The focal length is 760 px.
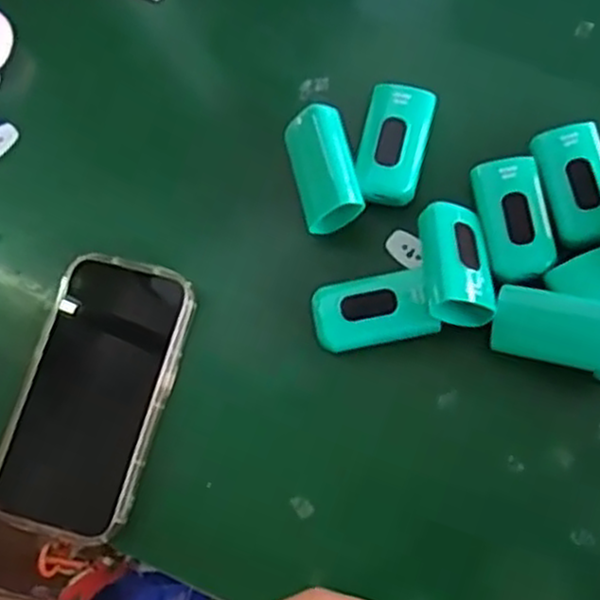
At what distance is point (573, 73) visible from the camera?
1.311 m

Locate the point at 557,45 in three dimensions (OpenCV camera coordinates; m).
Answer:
(0.444, -0.436, 1.302)

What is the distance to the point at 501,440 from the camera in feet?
1.280

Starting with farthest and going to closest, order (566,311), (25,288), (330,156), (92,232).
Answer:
(92,232) → (25,288) → (330,156) → (566,311)

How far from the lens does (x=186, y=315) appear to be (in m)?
0.427

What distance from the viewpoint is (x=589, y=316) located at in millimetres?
364

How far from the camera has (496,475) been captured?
15.22 inches

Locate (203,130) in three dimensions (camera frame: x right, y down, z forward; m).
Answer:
(-0.068, -0.121, 0.561)

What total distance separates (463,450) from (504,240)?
0.379 feet

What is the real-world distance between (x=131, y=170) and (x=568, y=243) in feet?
0.966

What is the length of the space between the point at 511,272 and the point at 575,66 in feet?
3.433

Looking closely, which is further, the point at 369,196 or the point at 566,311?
the point at 369,196

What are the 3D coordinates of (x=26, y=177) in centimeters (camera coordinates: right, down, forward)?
(-16.8, -7.5, 49.3)

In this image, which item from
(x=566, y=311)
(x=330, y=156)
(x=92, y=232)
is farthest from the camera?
(x=92, y=232)

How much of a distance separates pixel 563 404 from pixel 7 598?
0.344m

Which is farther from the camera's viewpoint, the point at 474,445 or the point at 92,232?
the point at 92,232

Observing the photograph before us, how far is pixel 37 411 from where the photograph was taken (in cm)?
42.1

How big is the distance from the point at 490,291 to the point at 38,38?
13.01 inches

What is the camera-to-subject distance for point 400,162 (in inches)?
16.73

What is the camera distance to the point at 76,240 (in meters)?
0.504

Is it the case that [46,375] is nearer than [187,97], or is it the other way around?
[46,375]

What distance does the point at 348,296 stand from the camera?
408 millimetres

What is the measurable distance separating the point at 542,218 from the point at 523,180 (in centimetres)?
2.3
